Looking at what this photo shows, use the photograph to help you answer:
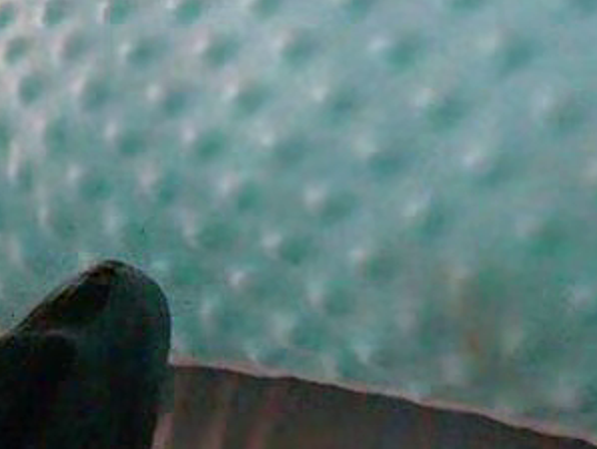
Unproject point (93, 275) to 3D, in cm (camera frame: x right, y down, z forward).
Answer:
(-2.5, 0.6, 9.9)

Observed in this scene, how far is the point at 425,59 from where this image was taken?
146 millimetres

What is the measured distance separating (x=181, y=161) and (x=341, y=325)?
47 millimetres

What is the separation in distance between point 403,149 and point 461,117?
1.2cm

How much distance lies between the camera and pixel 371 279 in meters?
0.152

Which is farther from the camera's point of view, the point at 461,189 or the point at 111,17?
the point at 111,17

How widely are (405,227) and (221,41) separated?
0.057 metres

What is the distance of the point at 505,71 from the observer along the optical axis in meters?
0.137

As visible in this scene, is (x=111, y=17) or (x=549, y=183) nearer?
(x=549, y=183)

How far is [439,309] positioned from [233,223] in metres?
0.046

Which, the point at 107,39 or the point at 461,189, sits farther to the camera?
the point at 107,39

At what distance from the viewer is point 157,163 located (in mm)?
172

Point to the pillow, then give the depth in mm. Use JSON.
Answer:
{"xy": [487, 111], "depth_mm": 138}

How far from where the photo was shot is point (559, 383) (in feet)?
0.465

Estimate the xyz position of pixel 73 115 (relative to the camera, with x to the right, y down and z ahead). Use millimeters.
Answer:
(-50, -24, 185)

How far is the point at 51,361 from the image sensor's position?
7.4 centimetres

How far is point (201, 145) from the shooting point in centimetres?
16.6

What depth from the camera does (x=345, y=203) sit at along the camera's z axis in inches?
6.00
